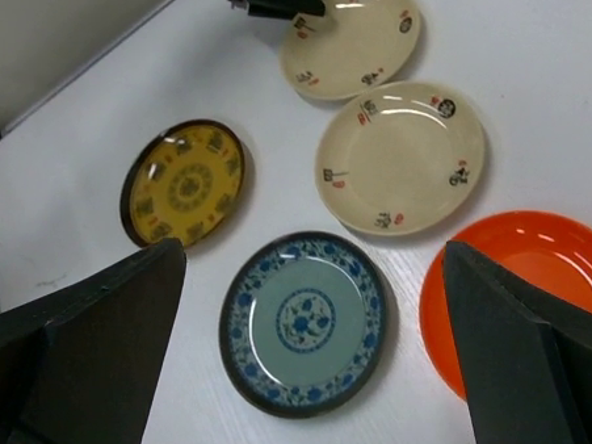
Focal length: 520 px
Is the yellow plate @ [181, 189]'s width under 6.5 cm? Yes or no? No.
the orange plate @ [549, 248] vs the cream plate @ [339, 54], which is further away cream plate
